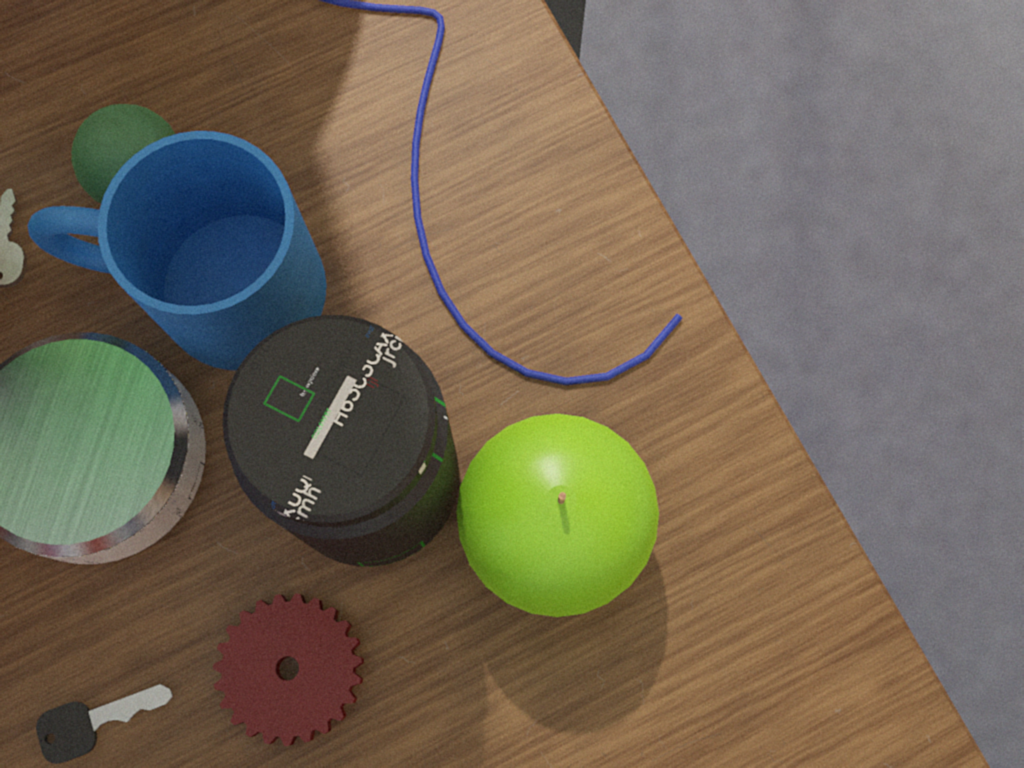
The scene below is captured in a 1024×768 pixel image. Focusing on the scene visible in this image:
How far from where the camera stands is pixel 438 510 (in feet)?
1.383

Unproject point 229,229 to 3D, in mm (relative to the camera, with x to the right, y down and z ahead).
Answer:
(-116, -64, 491)

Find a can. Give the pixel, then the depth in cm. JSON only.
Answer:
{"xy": [94, 449], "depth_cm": 43.7}

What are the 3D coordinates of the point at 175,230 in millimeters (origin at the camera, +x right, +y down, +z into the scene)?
(-135, -61, 477)

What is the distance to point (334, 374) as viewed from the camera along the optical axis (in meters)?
0.361

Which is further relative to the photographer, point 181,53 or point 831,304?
point 831,304

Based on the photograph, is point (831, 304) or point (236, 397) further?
point (831, 304)

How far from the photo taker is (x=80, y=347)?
1.465ft

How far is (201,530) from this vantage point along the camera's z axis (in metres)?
0.465

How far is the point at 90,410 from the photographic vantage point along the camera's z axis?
0.441 metres

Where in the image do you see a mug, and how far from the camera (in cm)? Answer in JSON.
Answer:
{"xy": [198, 243], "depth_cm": 49.0}

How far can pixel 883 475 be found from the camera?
1.069 m

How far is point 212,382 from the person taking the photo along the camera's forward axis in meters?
0.480

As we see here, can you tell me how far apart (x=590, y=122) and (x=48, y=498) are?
26.4 centimetres

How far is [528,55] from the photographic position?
0.515 m

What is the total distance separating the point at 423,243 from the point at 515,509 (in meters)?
0.139

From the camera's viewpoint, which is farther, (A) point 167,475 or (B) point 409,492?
(A) point 167,475

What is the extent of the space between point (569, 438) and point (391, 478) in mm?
82

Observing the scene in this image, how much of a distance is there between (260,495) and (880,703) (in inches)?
9.86
